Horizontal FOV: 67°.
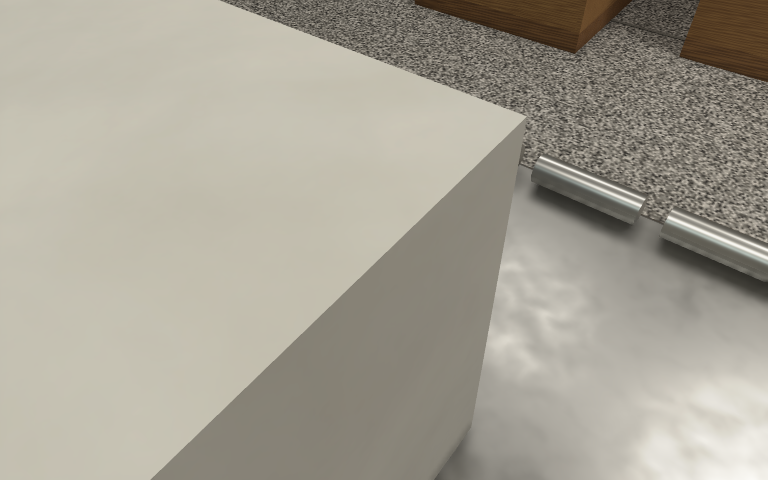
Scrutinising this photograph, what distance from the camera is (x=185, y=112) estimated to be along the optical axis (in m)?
0.48

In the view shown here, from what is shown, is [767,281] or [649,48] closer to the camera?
[767,281]

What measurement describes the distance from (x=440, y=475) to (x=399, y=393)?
36.4 cm

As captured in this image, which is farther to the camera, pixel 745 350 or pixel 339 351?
pixel 745 350

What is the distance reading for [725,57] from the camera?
3.06m

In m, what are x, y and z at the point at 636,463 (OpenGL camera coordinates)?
(0.357, -0.316, -0.815)

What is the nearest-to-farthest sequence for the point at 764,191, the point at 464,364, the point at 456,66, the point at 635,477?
the point at 464,364 → the point at 635,477 → the point at 764,191 → the point at 456,66

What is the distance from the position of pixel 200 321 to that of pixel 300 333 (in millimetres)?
59

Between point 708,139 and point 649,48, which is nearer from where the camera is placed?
point 708,139

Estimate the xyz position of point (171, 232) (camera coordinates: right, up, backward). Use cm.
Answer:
(-14.1, 0.5, -38.1)

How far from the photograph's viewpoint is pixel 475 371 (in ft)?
2.35

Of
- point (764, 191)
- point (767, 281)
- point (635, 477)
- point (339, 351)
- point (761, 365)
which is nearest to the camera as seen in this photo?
point (339, 351)

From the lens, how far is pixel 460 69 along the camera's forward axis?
3179 mm

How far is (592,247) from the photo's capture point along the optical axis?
1100 mm

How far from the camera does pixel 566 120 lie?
2.82 metres

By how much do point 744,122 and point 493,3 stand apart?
1503mm

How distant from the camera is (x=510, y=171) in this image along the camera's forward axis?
487 mm

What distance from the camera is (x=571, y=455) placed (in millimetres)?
825

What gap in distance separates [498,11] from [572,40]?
0.48 meters

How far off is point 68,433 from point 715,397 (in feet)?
2.96

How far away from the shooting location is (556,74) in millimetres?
3115

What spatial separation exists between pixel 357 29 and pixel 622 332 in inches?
118.20

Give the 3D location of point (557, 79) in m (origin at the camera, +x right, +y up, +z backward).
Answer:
(0.928, 0.859, -3.080)
